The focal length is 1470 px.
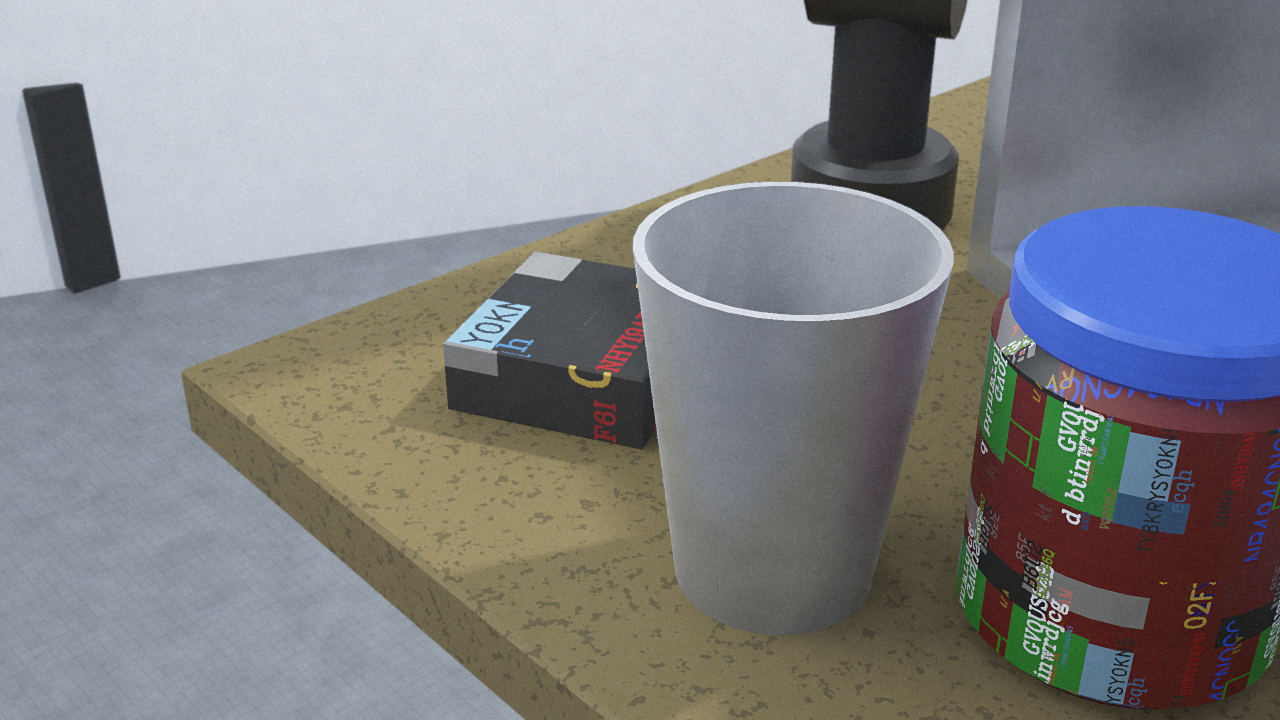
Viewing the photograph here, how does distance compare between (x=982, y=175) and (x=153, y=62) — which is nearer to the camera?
(x=982, y=175)

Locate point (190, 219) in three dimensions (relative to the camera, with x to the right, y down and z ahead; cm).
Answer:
(-81.3, -25.4, 266.2)

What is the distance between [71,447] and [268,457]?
1.839 m

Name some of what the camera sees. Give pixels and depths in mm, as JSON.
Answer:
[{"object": "cup", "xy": [784, 389], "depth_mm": 363}, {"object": "box", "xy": [557, 353], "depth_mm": 498}]

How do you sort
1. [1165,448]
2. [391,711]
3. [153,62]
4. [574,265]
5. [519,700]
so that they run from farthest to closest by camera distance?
[153,62] → [391,711] → [574,265] → [519,700] → [1165,448]

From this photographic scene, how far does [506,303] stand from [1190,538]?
259 millimetres

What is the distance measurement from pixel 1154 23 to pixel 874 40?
108mm

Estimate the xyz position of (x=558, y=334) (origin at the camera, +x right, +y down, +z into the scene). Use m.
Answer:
(-0.028, -0.009, 0.509)

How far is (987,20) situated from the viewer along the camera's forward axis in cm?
301.7

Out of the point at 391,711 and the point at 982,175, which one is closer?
the point at 982,175

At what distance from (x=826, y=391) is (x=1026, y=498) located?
5.9cm

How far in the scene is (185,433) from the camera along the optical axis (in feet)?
7.321

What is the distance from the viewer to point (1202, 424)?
0.340 metres

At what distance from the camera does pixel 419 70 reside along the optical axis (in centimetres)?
267.0

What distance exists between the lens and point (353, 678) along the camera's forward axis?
5.792ft

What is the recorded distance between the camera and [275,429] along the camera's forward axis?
508 millimetres

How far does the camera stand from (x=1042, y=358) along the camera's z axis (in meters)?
0.361

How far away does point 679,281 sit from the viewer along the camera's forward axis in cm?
41.7
